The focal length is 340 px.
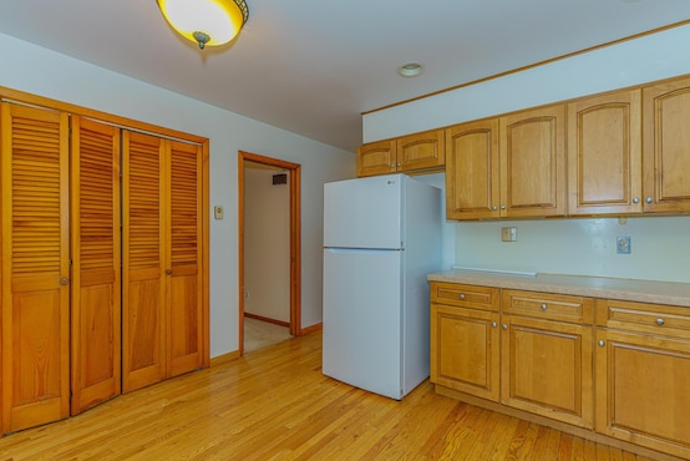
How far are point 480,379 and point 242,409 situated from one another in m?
1.64

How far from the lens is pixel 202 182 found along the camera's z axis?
9.98 feet

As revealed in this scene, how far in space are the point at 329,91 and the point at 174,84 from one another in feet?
3.90

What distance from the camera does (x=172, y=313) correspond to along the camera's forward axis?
2852 mm

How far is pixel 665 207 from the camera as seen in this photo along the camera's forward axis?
182 cm

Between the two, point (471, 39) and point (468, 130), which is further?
point (468, 130)

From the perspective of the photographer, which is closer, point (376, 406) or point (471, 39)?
point (471, 39)

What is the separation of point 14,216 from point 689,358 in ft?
12.3

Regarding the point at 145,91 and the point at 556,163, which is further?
the point at 145,91

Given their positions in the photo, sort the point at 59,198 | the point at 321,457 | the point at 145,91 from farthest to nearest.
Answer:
1. the point at 145,91
2. the point at 59,198
3. the point at 321,457

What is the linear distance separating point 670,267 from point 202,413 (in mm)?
3151

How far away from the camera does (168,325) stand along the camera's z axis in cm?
282

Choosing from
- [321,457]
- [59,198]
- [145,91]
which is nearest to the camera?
[321,457]

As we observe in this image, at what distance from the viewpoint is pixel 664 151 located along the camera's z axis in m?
1.83

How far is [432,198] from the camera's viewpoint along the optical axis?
9.26 feet

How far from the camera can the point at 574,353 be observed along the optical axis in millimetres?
1919

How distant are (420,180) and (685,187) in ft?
5.89

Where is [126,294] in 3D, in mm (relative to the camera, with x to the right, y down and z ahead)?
(-1613, 476, 2586)

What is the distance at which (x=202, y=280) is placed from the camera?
303cm

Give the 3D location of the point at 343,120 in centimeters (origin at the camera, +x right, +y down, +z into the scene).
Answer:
(-1, -111, 346)

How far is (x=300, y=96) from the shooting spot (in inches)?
113

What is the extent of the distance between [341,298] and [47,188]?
209 centimetres

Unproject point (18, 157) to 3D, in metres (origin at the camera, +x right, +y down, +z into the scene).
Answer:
(-1.94, -0.43, 2.11)
